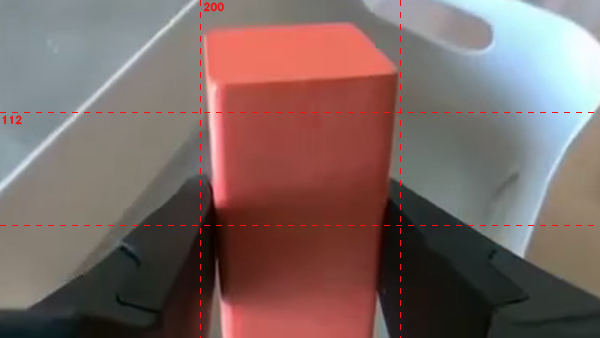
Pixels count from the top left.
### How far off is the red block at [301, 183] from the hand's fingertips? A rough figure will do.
Approx. 2 centimeters.

